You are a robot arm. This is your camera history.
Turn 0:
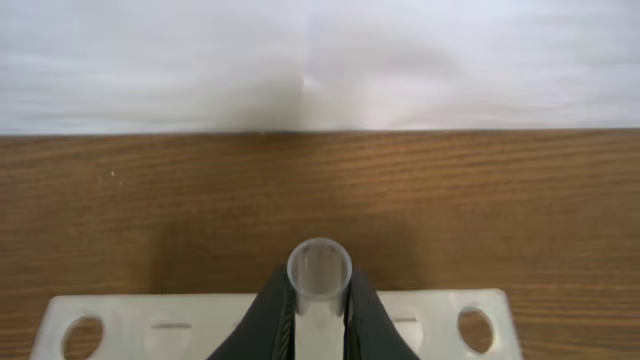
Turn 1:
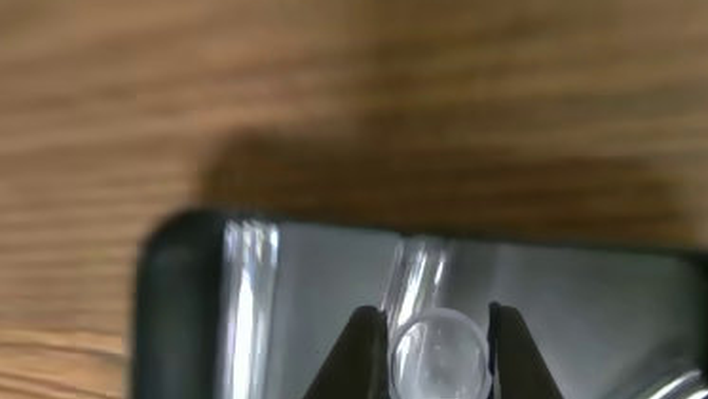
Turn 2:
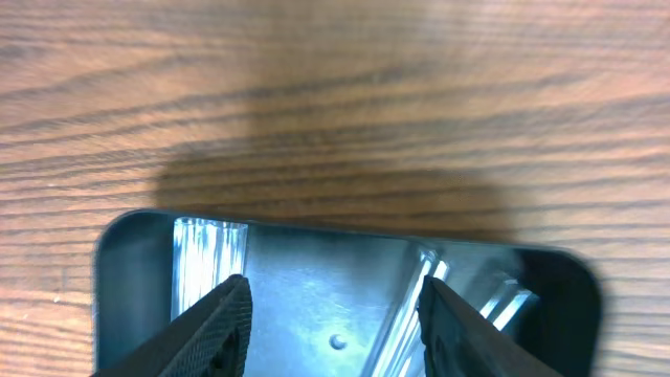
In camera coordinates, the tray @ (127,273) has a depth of fourteen centimetres.
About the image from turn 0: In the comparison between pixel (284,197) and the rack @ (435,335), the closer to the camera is the rack @ (435,335).
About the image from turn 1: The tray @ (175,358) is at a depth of twenty-one centimetres.
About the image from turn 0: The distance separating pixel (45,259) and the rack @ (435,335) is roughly twenty-seven centimetres.
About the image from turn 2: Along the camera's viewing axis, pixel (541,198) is sixteen centimetres out.
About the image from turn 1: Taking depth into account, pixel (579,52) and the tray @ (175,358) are seventeen centimetres apart.
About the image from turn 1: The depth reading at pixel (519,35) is twenty centimetres.
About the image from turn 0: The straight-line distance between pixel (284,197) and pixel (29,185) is nineteen centimetres.
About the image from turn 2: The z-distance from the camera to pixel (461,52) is sixteen centimetres.
